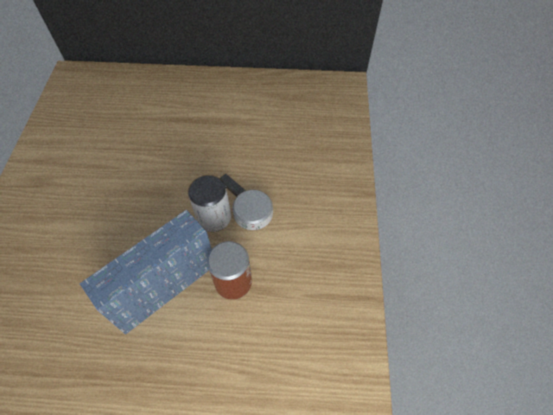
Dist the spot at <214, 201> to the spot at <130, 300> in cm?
22.9
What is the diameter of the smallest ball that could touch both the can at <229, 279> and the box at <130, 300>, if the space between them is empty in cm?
1.5
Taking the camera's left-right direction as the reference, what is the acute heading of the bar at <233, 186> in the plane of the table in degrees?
45
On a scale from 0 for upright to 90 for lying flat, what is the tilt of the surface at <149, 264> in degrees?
90
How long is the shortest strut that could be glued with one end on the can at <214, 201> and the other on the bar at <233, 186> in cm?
3.3
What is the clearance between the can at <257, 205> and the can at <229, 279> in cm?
8.1
